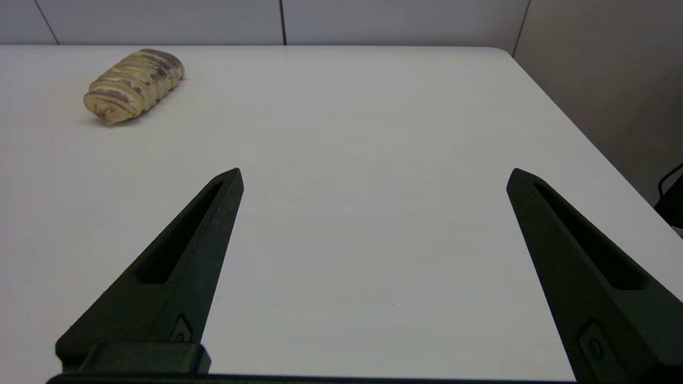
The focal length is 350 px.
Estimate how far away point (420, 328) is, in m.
0.243
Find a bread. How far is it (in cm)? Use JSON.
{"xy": [126, 91], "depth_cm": 40.4}
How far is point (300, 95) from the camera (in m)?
0.471
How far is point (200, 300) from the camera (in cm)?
9.5
